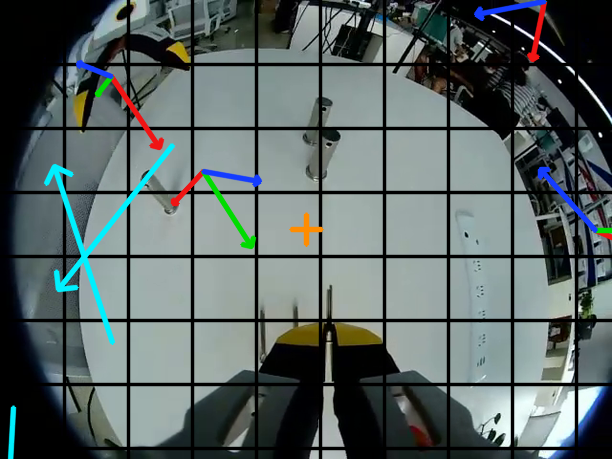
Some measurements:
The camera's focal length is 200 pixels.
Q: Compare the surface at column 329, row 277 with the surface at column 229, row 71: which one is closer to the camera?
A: The surface at column 329, row 277
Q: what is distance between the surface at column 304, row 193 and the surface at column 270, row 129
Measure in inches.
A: 4.4 inches
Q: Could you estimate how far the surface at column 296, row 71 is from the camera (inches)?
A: 12.3 inches
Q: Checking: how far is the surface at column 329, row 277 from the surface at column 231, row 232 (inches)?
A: 4.3 inches
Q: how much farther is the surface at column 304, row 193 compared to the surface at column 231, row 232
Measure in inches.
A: 1.3 inches
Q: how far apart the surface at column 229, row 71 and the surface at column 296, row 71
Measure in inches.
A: 5.6 inches
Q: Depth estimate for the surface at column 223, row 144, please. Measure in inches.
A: 8.7 inches
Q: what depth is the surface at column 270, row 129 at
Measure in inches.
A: 9.6 inches
